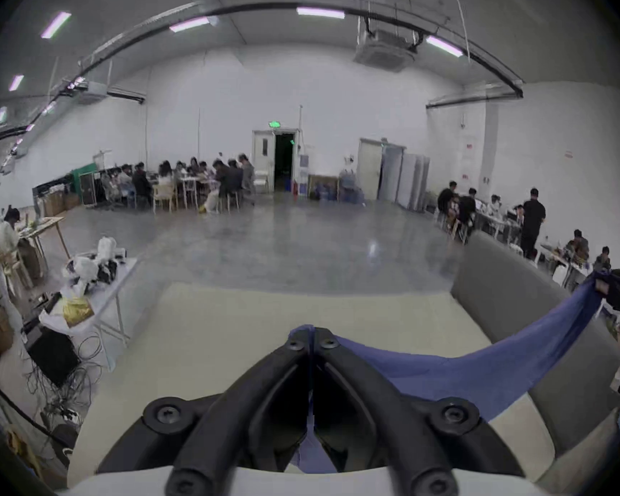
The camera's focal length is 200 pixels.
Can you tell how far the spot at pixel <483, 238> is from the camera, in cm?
97.6 centimeters
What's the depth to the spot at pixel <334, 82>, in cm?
500.5 centimeters
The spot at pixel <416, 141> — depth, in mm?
5838 millimeters
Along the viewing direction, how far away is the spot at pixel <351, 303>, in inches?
46.4 inches
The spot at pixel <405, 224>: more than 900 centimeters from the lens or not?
nope
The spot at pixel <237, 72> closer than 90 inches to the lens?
nope
